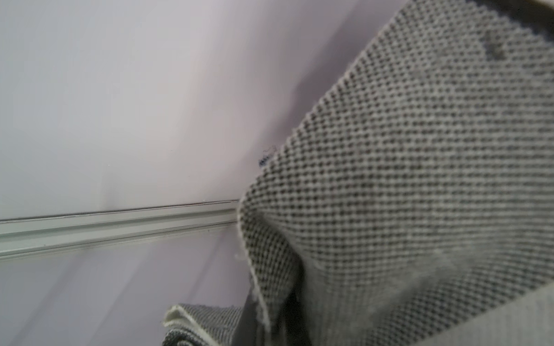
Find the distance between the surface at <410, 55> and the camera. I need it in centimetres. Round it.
Approximately 6cm
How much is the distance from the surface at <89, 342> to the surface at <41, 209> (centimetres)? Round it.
Approximately 15cm
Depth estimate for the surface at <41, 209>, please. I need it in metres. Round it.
Approximately 0.26m
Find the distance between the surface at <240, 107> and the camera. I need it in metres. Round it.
Approximately 0.21m
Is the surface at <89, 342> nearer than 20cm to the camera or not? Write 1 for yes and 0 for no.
0
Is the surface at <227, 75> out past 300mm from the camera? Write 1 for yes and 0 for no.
0
